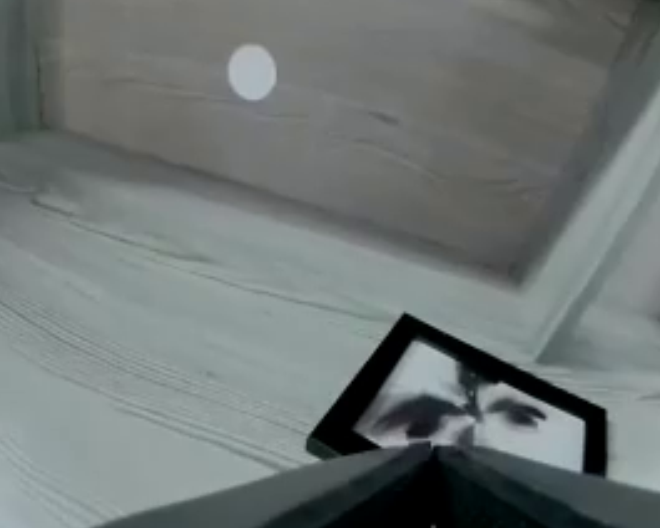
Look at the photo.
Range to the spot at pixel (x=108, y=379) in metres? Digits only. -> 0.192
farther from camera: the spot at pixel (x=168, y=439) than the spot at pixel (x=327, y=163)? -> No.
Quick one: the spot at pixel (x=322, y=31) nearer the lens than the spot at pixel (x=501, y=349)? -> No.
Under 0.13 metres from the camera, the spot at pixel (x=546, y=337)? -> No.
